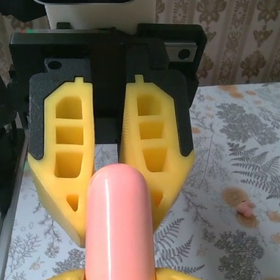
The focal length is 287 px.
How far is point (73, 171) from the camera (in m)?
0.117
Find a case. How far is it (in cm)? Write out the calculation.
Location: (121, 254)
Endpoints: (86, 256), (154, 256)
Size in the image = 154 - 86 = 68 px
True size ≈ 2.0 cm
Distance from the camera = focal length · true size / size in the image = 287 · 2.0 / 68 = 8.4 cm
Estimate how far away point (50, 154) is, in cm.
11.0
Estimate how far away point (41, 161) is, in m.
0.109
